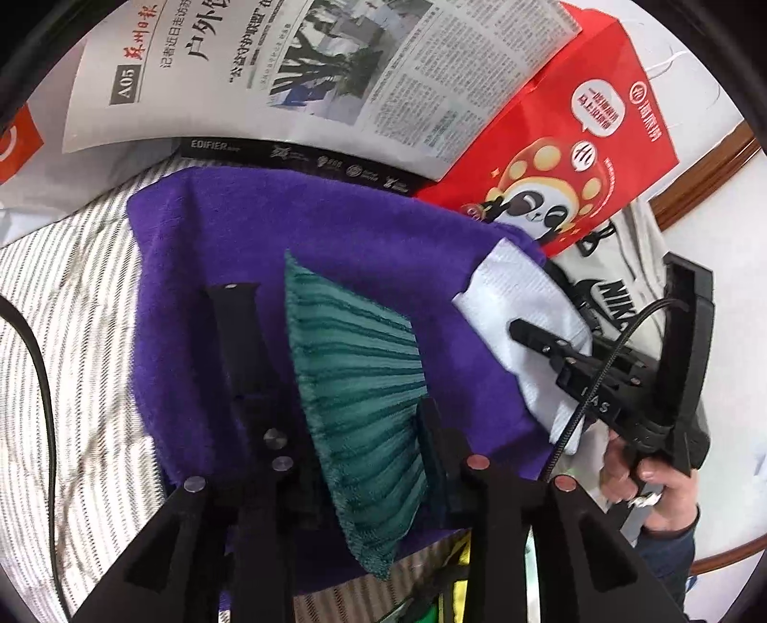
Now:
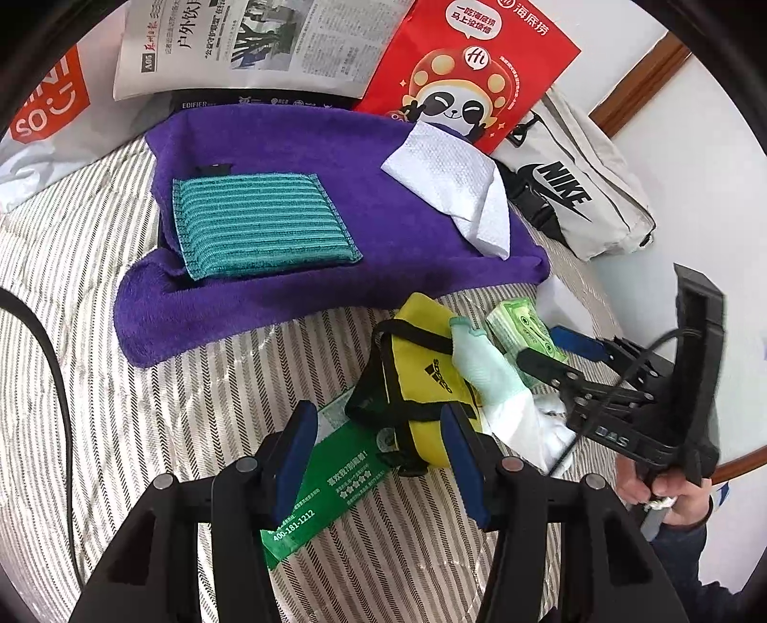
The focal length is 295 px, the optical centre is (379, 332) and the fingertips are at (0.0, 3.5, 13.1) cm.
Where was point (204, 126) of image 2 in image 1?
[216, 205]
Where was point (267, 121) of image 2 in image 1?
[313, 207]
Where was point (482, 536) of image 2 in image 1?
out of view
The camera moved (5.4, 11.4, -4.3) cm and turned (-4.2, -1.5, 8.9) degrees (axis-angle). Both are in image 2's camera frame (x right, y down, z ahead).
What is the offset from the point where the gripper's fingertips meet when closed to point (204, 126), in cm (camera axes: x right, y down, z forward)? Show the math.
Same point in image 1: (216, 205)
Lens distortion: too large to triangulate
Depth by eye ≈ 17.6 cm
Right of the camera ≈ -15.3 cm
Down from the camera ≈ -18.1 cm
Offset = (right, down, depth) - fingertips = (-15.3, -18.1, 17.6) - (0.0, 3.5, 13.1) = (-15.3, -21.6, 4.5) cm
Would the fingertips close on that exact spot? no
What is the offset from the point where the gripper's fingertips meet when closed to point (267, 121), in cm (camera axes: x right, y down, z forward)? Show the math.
Same point in image 1: (313, 207)
Lens distortion: too large to triangulate
Depth by eye ≈ 20.8 cm
Right of the camera ≈ -10.4 cm
Down from the camera ≈ -19.8 cm
Offset = (right, down, depth) - fingertips = (-10.4, -19.8, 20.8) - (0.0, 3.5, 13.1) = (-10.4, -23.3, 7.7) cm
Would the fingertips close on that exact spot? no
